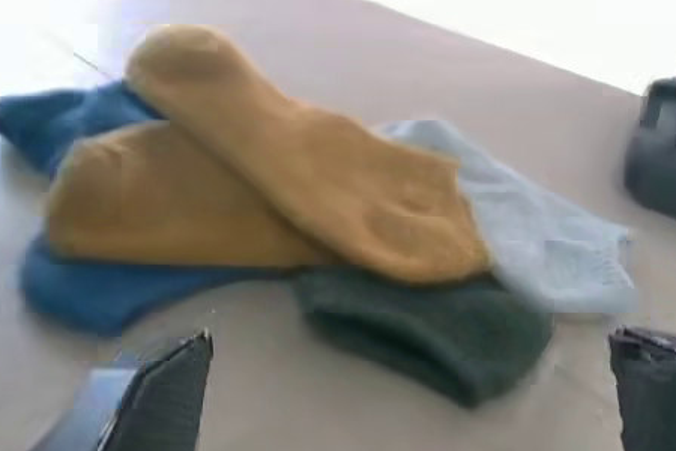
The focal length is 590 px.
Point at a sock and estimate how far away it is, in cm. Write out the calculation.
Location: (380, 202)
Opposite edges: (130, 62), (487, 260)
Apparent size = √((487 − 130)² + (260 − 62)²) = 408 px
Physical size ≈ 17.4 cm
Distance from the camera = focal length × physical size ÷ apparent size = 590 × 17.4 ÷ 408 = 25.2 cm
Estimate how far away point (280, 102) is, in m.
0.264
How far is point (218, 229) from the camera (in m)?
0.216
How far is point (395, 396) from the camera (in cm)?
19.0
